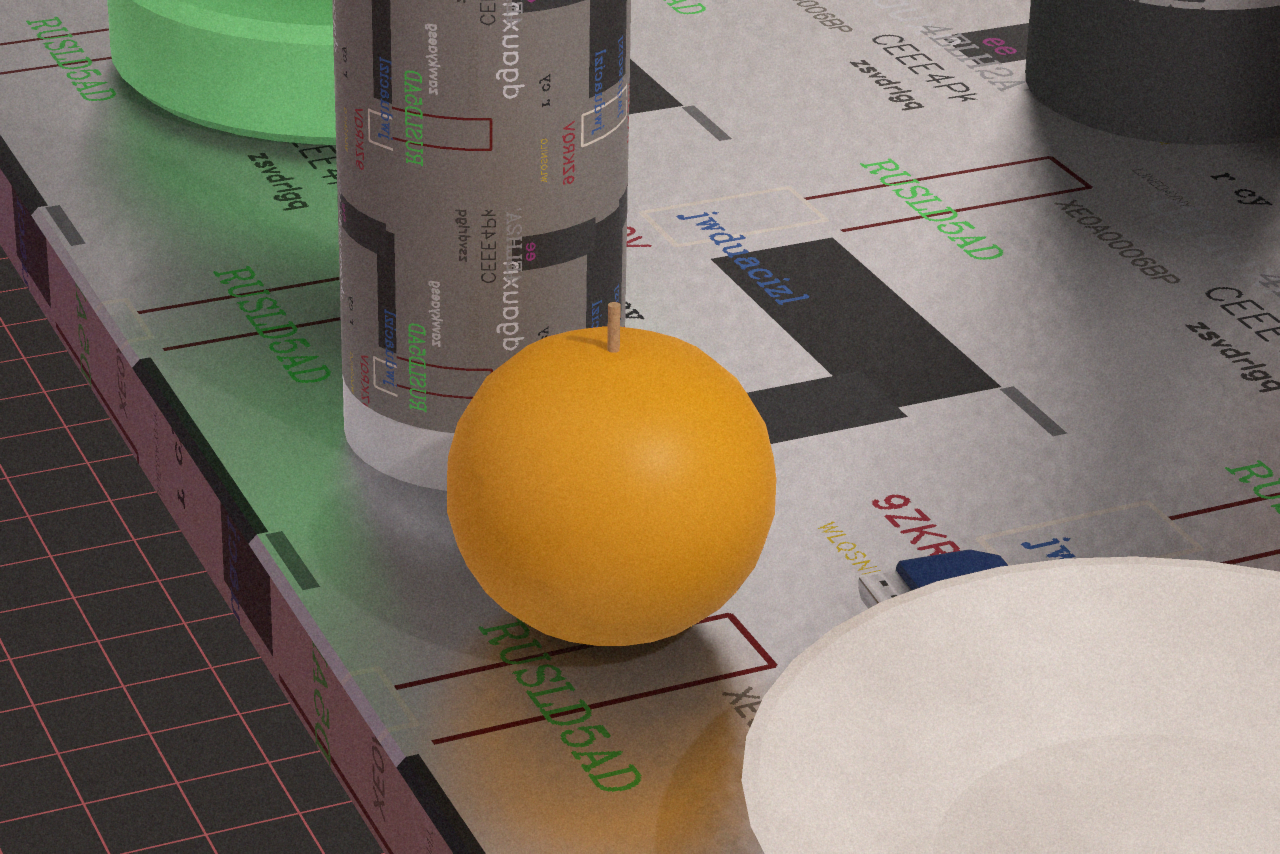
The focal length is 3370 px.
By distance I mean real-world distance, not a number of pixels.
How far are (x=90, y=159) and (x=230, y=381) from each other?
0.138 meters

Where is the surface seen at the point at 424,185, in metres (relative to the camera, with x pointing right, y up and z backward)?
(-0.046, 0.052, -0.723)

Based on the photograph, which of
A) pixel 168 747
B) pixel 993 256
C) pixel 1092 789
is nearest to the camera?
pixel 1092 789

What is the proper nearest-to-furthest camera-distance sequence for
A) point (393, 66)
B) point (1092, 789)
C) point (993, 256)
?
point (1092, 789) < point (393, 66) < point (993, 256)

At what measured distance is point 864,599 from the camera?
0.712m

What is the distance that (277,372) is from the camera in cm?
80.6

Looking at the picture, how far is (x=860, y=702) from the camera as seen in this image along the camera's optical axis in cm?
65.4

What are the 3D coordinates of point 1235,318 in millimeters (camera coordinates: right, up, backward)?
(149, 27, -841)

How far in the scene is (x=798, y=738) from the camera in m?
0.636

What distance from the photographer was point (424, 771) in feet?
2.164

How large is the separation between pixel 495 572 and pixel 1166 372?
0.693ft

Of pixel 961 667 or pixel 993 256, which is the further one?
pixel 993 256

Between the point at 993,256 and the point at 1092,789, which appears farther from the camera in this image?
the point at 993,256

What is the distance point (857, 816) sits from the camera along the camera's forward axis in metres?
0.629

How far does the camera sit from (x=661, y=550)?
0.667m

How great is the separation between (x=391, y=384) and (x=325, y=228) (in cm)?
13.7

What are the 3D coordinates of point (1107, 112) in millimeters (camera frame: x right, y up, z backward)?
(130, 88, -940)

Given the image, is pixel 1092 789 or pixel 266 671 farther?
pixel 266 671

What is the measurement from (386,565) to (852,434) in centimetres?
12.2

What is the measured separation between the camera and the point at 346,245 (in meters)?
0.749

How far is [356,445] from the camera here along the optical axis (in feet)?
2.527

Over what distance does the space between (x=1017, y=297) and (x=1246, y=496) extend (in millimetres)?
109

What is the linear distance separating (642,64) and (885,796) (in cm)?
38.7
